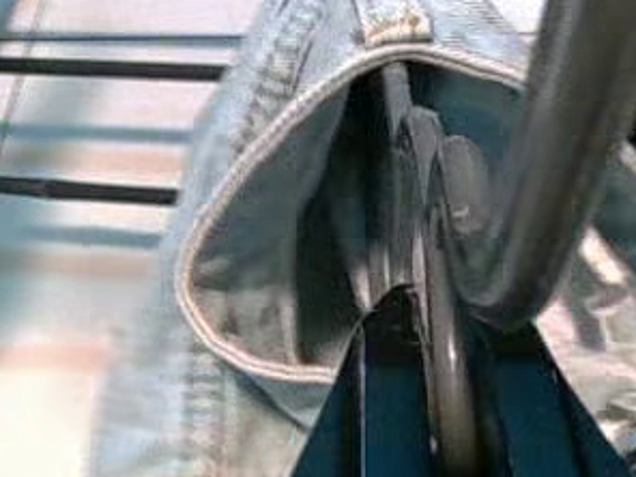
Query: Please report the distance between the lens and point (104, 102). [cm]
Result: 87.1 centimeters
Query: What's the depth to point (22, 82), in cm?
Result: 90.3 centimeters
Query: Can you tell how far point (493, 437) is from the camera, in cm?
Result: 7.5 centimeters
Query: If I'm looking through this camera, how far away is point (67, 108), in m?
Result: 0.878 meters
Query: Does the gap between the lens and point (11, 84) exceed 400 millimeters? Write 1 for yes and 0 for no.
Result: 1
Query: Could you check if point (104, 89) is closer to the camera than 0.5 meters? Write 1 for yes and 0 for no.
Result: 0
